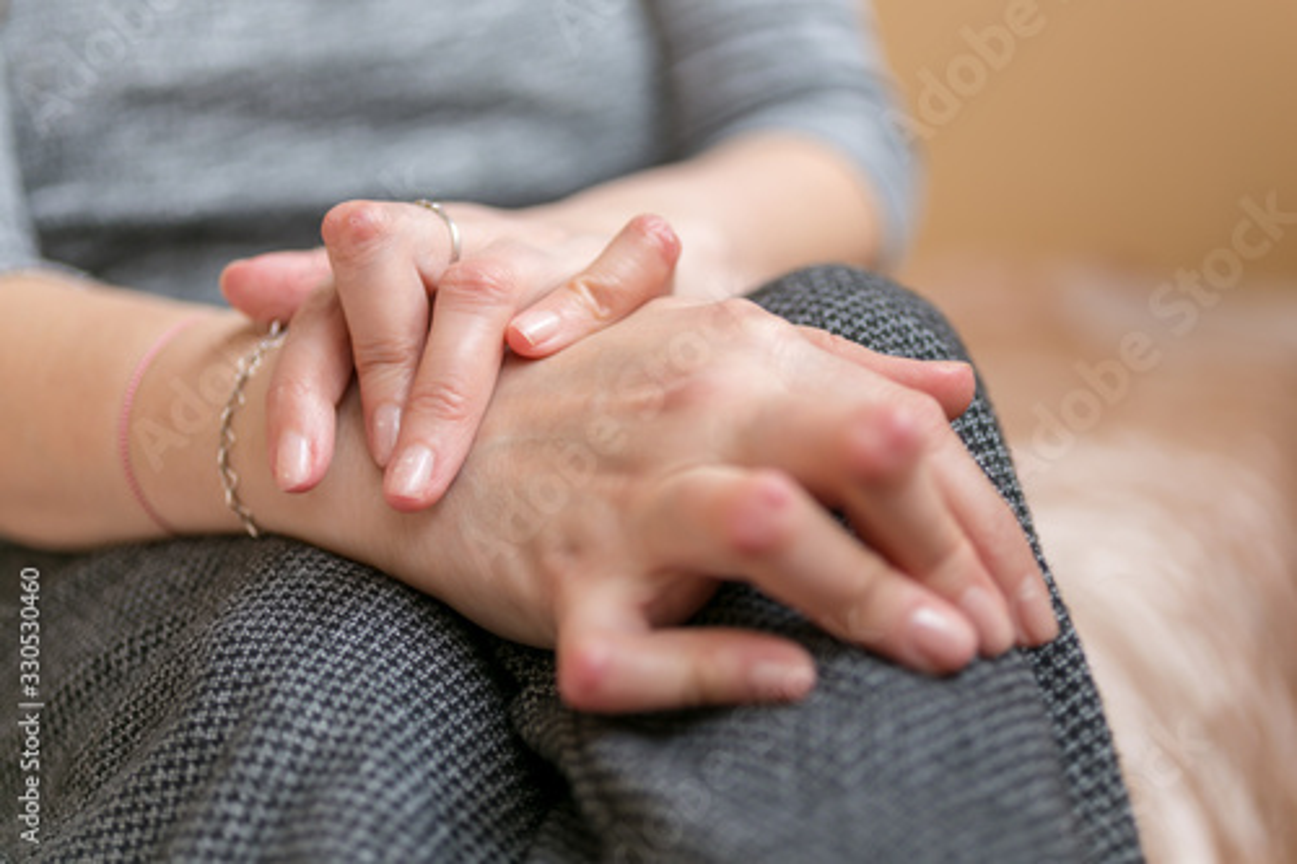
**Question:** Let me know the depth of the silver bracelet @ (229, 426). Report lengths in cm. Answer in JSON.
**Answer:** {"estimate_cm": 48}

**Question:** Which one's nearer, the point at (19, 22) or the point at (123, 437)? Answer in JSON.
**Answer:** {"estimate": "point at (123, 437)"}

**Question:** In this image, which is closer: the point at (45, 486) or the point at (756, 40)? Answer in JSON.
**Answer:** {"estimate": "point at (45, 486)"}

